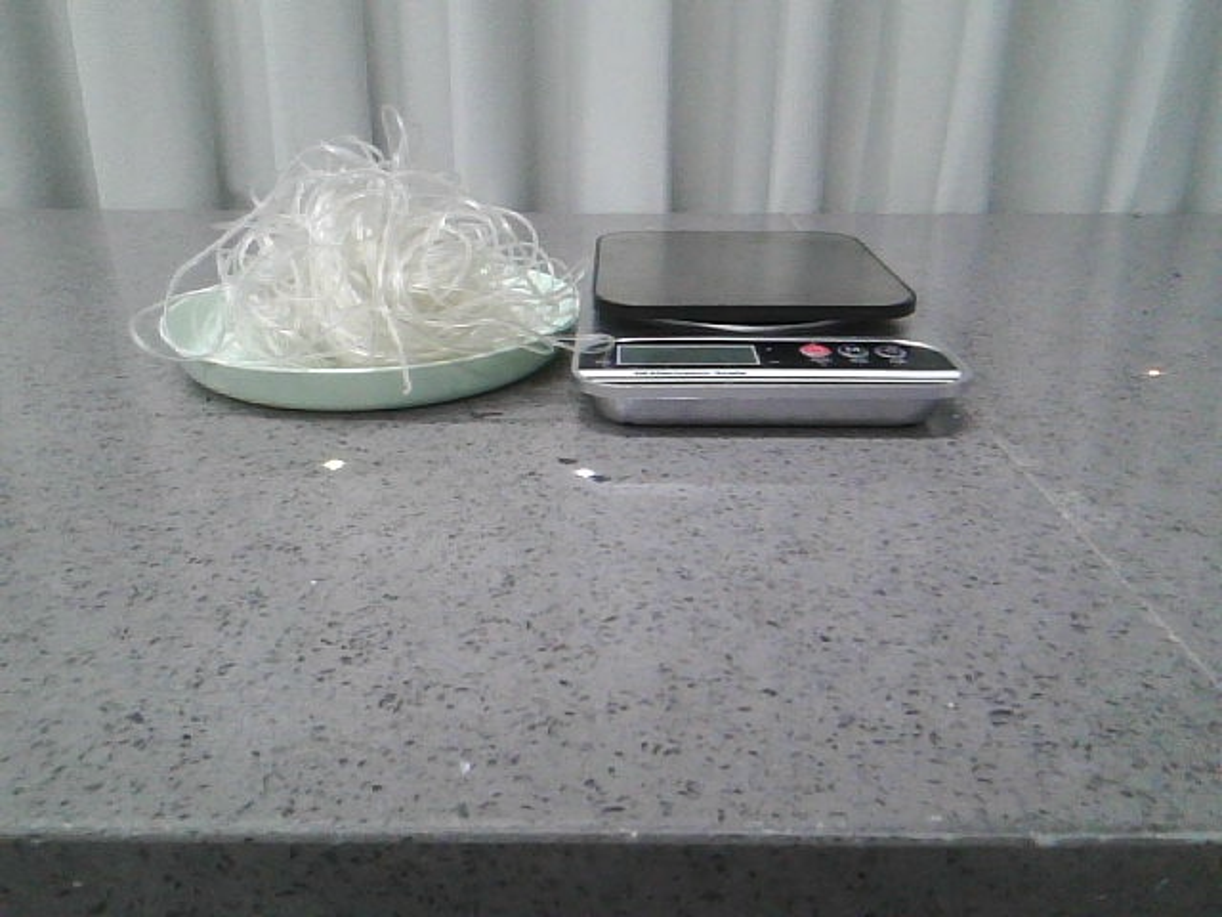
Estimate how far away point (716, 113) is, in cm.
81.4
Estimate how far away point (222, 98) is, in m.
0.797
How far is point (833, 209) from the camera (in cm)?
80.7
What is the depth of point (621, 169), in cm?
75.8
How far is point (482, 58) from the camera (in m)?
0.720
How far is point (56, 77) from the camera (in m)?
0.808
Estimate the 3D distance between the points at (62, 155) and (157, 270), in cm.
14.5
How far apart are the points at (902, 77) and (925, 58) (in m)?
0.022
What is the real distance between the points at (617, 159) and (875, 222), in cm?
23.6
